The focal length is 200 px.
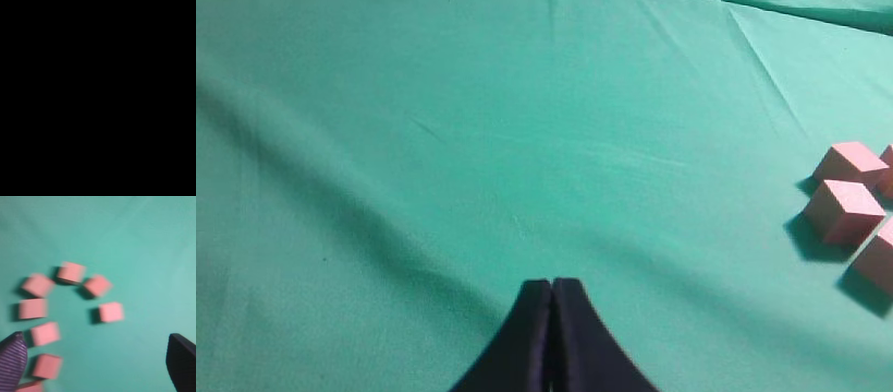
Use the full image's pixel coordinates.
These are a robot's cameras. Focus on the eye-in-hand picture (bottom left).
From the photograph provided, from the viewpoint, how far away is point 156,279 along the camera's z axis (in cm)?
38.7

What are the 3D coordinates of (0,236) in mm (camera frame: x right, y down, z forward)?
(-179, -107, 368)

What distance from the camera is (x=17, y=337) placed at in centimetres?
10.9

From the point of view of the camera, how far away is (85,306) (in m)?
0.360

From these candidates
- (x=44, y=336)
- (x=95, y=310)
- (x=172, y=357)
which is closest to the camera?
(x=172, y=357)

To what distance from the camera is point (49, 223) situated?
38.4 cm

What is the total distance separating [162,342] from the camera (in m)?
0.367

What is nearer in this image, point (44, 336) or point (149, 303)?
point (44, 336)

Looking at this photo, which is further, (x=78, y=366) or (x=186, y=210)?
(x=186, y=210)

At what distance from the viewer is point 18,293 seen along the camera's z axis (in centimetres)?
34.8

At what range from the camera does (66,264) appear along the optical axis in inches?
13.42

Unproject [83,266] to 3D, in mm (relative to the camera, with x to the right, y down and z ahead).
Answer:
(-26, -52, 373)

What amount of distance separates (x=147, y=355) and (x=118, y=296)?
4.52 inches

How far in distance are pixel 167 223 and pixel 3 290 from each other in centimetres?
34.3

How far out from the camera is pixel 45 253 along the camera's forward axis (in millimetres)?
370

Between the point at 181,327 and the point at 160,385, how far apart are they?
4.26 inches

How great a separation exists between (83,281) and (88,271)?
2.2cm

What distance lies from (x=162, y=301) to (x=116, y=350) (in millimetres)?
126

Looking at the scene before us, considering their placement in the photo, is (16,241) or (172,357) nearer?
(172,357)

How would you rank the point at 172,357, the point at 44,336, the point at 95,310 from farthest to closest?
the point at 95,310, the point at 44,336, the point at 172,357

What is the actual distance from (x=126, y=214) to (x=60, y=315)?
0.242 metres

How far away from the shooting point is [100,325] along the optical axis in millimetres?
357

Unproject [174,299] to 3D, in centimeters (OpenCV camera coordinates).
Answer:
(14.6, 1.0, 38.4)
